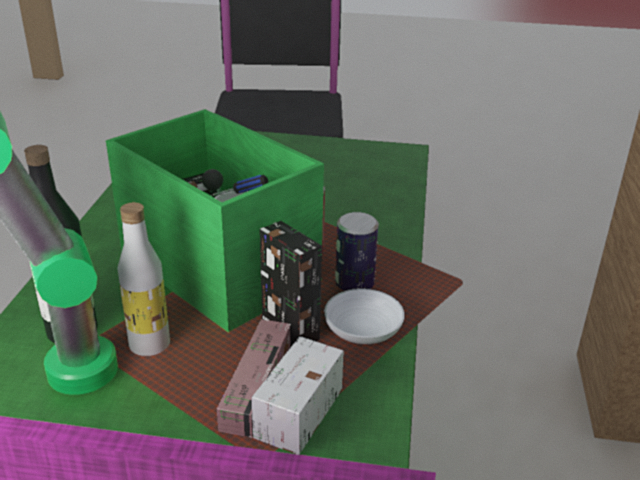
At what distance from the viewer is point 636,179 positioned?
1.767m

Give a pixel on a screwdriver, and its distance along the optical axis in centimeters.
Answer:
[247, 185], 114.3 centimeters

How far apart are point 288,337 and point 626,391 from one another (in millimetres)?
1109

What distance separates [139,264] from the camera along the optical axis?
1016 millimetres

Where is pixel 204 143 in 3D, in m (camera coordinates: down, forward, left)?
(-0.174, 1.344, 0.208)

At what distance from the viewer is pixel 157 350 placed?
109.3 centimetres

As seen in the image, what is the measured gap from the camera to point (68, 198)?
2.958 metres

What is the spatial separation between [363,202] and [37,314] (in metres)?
0.653

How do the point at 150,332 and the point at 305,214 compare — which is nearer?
the point at 150,332

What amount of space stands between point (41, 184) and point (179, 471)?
551mm

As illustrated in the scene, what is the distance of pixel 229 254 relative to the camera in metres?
1.075

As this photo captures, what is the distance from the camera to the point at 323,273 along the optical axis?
4.202 ft

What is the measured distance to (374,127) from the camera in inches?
142.30

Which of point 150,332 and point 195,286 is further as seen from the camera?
point 195,286

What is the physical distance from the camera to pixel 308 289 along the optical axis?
106.0 cm

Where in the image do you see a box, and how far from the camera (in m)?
(291, 280), 1.056 m

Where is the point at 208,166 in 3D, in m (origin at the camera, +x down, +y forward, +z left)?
(-0.135, 1.370, 0.205)

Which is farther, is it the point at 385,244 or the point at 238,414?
the point at 385,244

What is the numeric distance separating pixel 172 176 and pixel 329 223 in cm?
40.7
